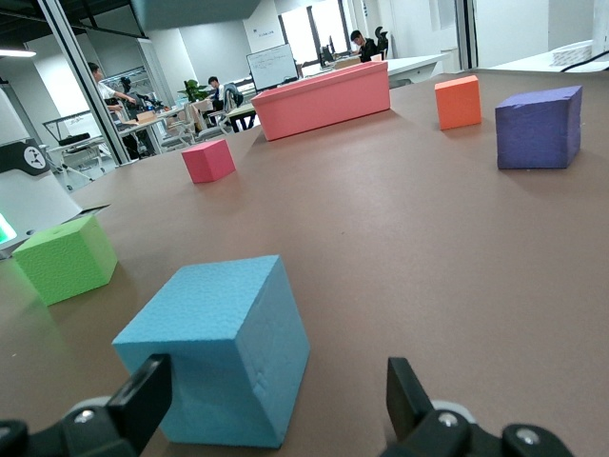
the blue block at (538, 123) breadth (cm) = 7.3
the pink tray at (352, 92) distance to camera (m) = 0.855
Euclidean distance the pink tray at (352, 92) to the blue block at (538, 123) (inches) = 22.9
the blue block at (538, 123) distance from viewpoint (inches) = 12.9
